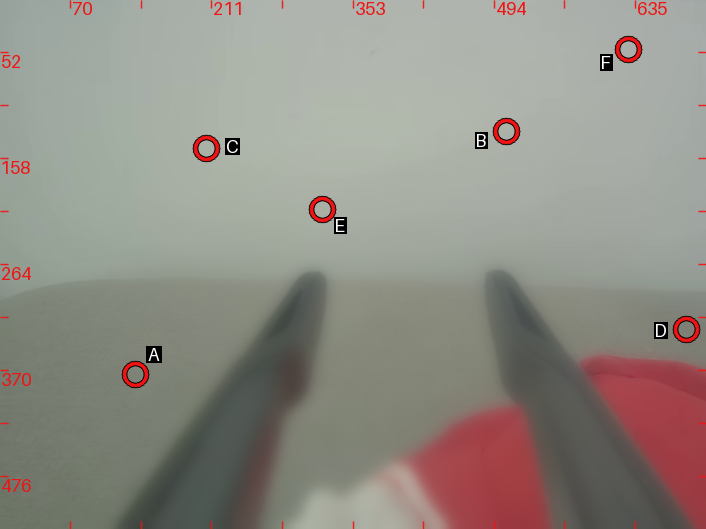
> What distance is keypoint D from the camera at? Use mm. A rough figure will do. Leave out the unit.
379
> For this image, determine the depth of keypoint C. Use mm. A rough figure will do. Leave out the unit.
624
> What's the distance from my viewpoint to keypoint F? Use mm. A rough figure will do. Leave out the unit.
508
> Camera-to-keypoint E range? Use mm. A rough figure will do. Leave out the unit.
652
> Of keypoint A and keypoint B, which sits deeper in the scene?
keypoint B
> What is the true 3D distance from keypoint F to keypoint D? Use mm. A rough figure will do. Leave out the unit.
405
